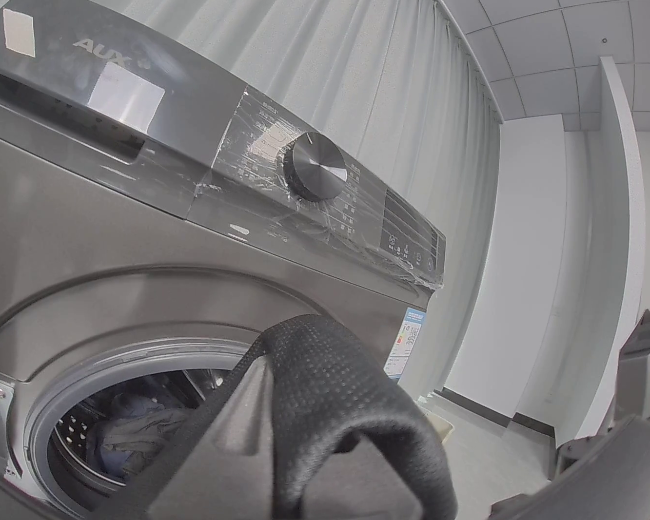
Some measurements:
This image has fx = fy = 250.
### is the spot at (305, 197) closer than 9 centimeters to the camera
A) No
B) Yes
A

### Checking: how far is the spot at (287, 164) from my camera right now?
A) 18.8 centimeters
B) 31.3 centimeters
A

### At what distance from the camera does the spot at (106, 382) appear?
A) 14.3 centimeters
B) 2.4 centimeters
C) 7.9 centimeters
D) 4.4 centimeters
A

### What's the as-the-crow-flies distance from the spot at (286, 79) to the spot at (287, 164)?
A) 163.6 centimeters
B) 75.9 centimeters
B

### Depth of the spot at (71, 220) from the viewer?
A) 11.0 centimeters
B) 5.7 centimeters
A

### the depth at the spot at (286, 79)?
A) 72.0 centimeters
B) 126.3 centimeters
A

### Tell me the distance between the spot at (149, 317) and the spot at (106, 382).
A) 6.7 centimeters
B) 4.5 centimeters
A

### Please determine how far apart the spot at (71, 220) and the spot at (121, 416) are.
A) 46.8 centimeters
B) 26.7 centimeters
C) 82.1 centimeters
A

